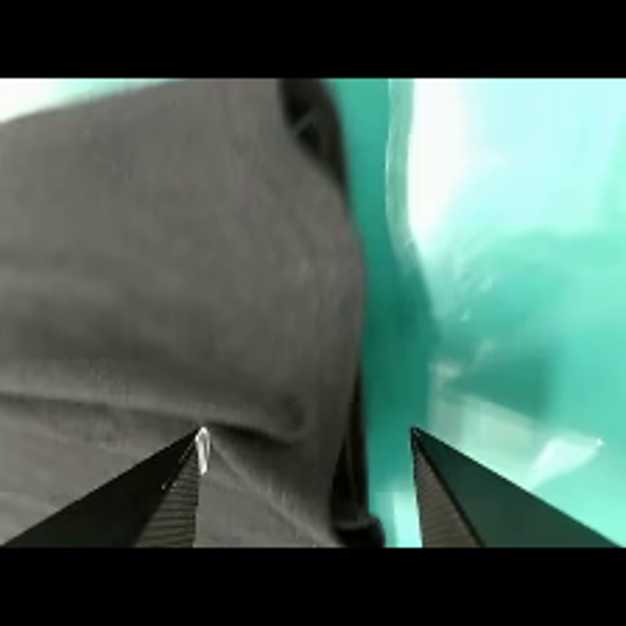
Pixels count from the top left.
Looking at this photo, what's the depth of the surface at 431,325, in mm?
164
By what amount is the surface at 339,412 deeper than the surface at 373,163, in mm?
30
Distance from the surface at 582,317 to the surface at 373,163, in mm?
61
